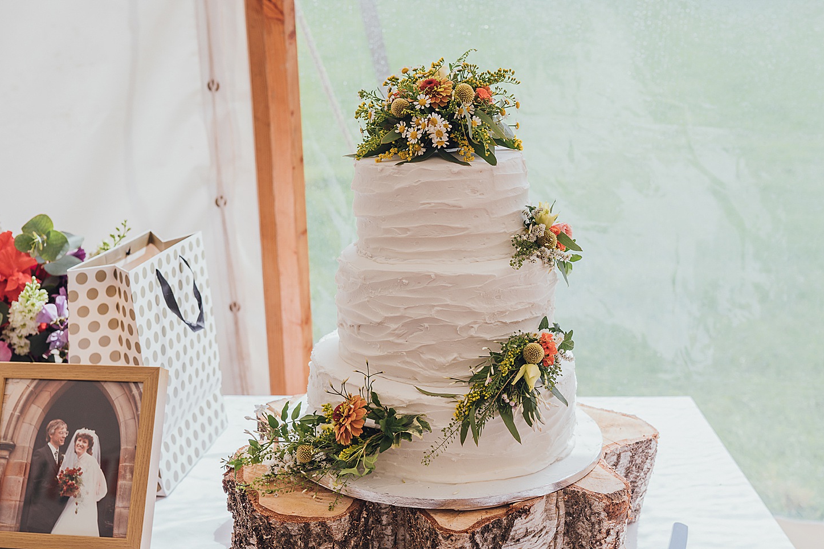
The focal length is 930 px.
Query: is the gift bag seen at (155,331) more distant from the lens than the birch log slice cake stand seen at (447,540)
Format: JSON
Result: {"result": true}
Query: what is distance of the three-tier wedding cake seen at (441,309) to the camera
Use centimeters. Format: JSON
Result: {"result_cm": 95.5}
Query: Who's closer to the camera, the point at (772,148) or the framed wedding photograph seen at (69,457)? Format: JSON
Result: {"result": "framed wedding photograph seen at (69,457)"}
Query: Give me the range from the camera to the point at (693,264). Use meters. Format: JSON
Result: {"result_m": 1.599}
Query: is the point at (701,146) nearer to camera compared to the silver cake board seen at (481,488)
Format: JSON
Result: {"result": false}
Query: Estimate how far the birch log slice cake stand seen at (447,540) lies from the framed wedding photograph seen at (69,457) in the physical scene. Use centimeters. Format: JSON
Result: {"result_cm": 44.0}
